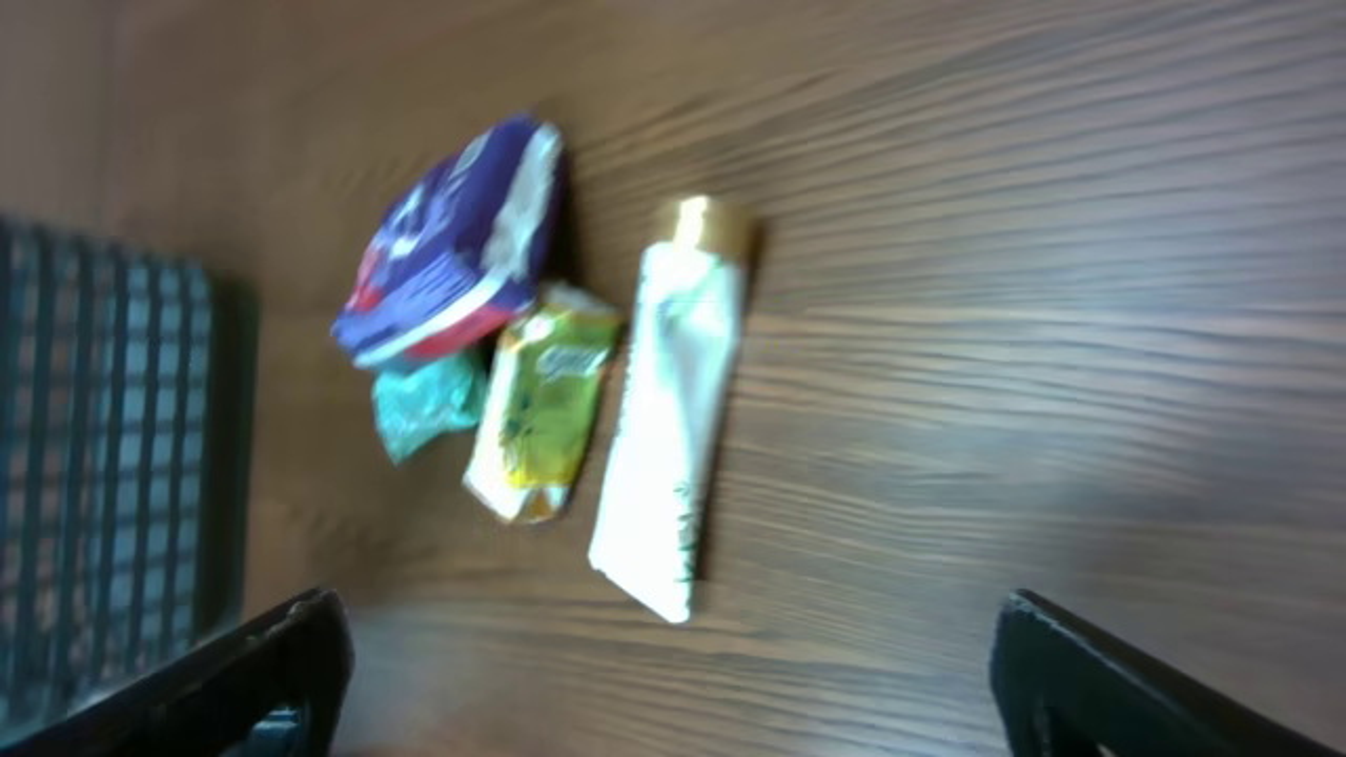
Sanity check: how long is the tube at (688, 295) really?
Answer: Probably 21.2cm.
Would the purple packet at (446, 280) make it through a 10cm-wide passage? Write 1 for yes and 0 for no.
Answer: 0
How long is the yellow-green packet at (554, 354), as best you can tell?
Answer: Around 13.5cm, longest side.
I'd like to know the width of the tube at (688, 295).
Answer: I'd say 5.0cm.
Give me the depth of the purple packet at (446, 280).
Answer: Maybe 33.7cm.
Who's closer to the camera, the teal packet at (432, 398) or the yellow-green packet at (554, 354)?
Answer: The yellow-green packet is nearer.
